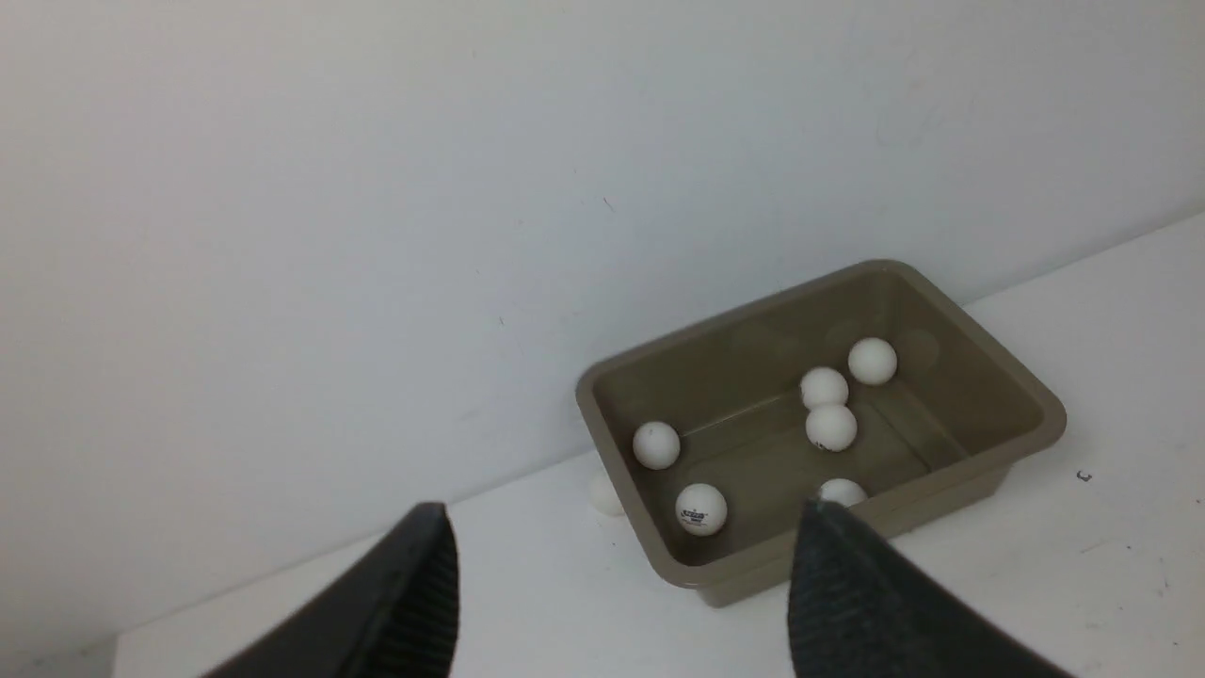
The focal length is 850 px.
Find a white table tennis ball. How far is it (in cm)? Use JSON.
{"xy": [700, 505], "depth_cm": 63.9}
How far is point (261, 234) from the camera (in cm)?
54.5
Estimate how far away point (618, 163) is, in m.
0.60
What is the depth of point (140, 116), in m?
0.48
